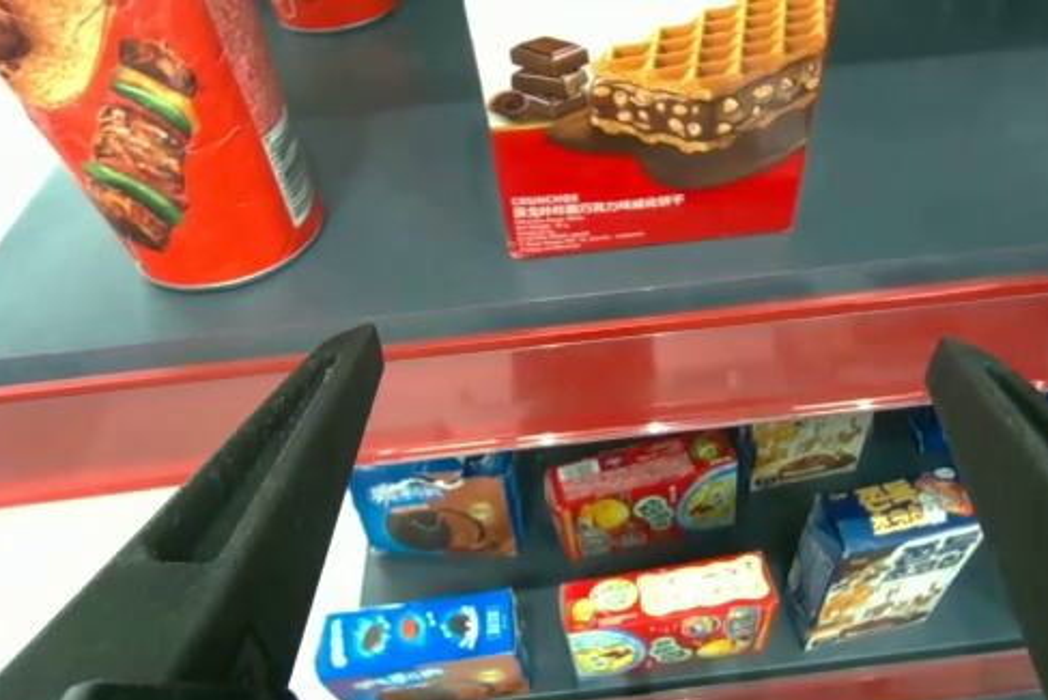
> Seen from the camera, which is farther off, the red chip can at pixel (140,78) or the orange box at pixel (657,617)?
the orange box
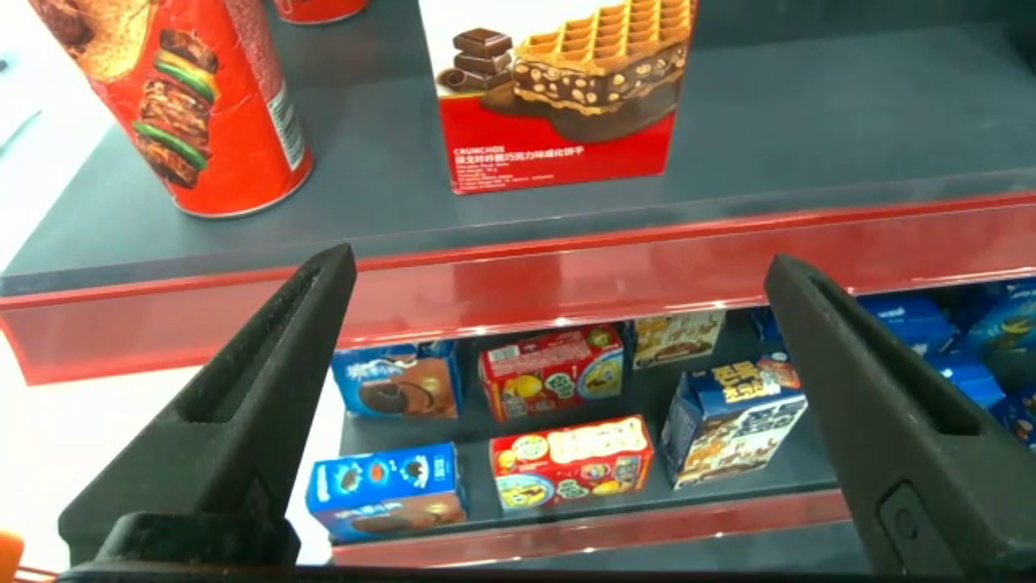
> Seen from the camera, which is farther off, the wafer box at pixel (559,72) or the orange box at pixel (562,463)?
the orange box
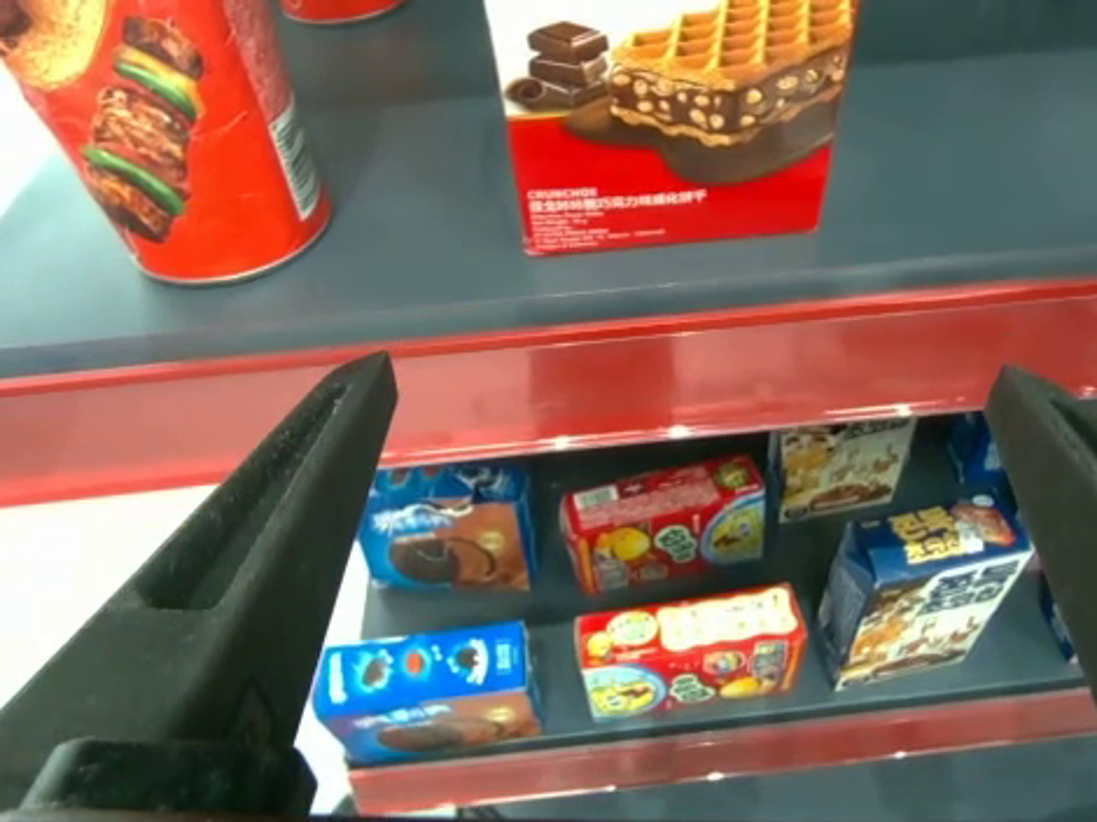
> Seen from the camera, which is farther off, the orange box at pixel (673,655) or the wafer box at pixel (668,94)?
the orange box
